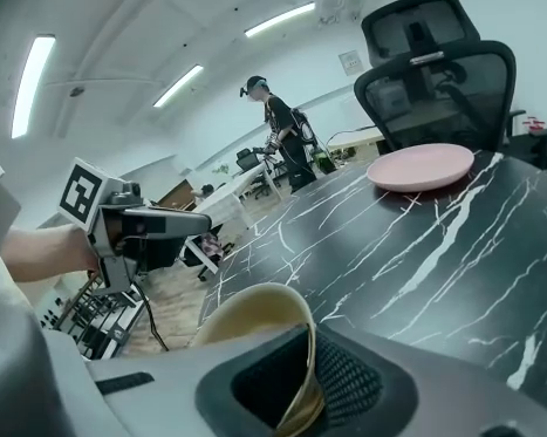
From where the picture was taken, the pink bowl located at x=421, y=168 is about 33.2 centimeters away.
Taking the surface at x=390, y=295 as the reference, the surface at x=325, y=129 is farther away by 394.6 centimeters.
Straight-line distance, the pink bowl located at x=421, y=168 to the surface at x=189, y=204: 608.2 centimeters.
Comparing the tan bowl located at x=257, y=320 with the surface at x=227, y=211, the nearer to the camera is the tan bowl located at x=257, y=320.
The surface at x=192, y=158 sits 503.3 centimeters from the camera.
